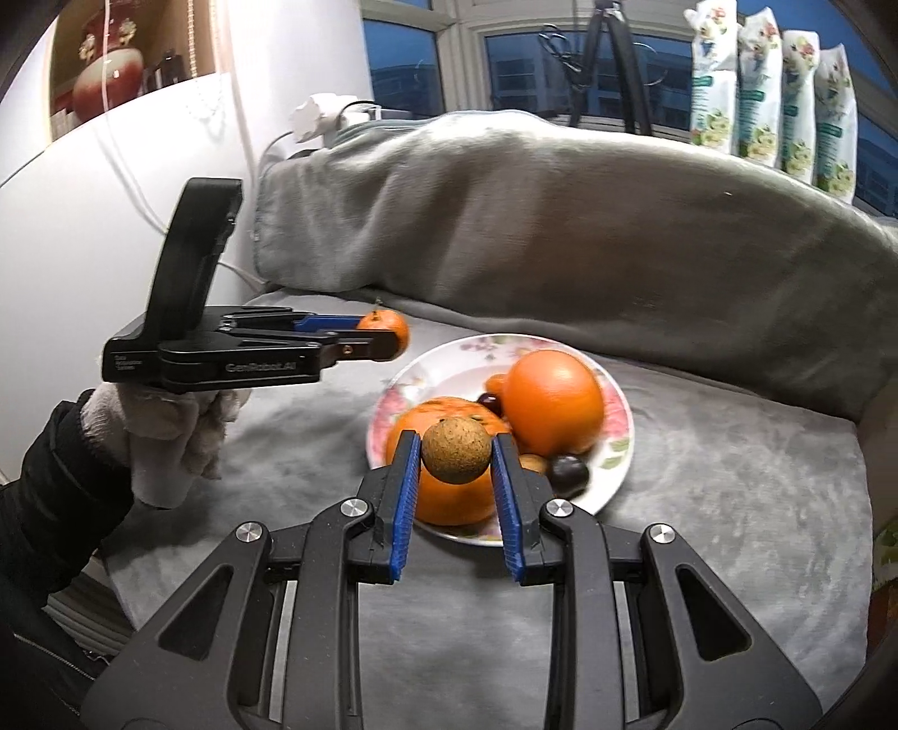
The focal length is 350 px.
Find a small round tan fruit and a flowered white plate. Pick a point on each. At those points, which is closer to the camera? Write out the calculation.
Small round tan fruit: at (456, 450), depth ≈ 10.9 cm
Flowered white plate: at (453, 368), depth ≈ 27.9 cm
Compare the depths: 10.9 < 27.9
Closer to the camera: small round tan fruit
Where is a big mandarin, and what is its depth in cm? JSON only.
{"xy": [553, 404], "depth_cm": 19.0}
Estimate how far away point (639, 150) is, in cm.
19.1
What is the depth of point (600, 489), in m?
0.173
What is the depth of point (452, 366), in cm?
28.0
